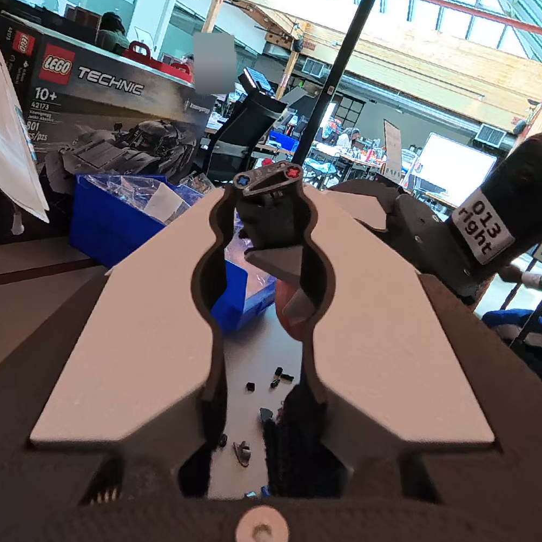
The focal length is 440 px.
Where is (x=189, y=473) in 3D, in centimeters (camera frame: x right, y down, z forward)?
(-6.3, 15.3, 34.9)

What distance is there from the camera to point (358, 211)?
0.768 feet

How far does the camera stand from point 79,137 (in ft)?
1.819

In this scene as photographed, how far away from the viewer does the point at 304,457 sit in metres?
0.212

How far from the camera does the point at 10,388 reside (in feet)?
0.236

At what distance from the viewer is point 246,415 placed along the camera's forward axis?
1.487 ft

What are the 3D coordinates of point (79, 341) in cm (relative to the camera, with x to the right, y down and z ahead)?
(-3.4, 1.2, 8.0)

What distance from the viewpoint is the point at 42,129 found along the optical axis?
0.501 m

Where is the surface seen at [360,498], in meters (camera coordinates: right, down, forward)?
(0.011, 0.029, 0.059)

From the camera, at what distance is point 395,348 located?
79mm

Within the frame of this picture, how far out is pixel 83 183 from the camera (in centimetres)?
56.8

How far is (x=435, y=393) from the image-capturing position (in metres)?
0.072
